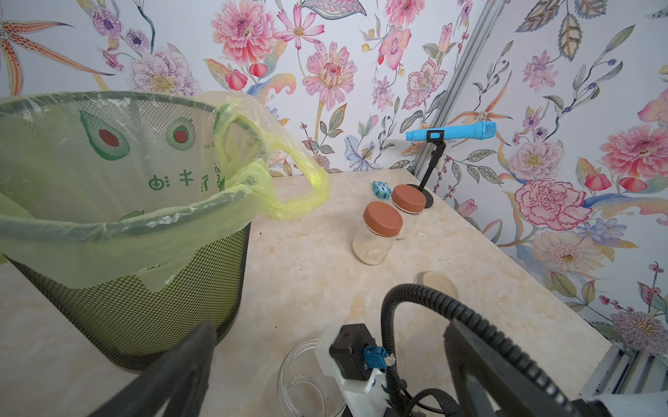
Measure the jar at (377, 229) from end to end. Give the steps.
Actual size: about 13.1 cm
Endpoints: (365, 263), (388, 204)
Size in the image = sqrt((388 - 365)^2 + (263 - 204)^2) = 63 px
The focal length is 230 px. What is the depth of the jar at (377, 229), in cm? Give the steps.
Distance from the camera = focal length * actual size / size in the image = 230 * 13.1 / 63 = 47.8 cm
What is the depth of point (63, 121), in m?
0.245
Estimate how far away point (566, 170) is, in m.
0.610
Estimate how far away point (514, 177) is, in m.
0.712
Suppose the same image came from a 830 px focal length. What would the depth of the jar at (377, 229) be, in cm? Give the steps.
Distance from the camera = focal length * actual size / size in the image = 830 * 13.1 / 63 = 172.6 cm
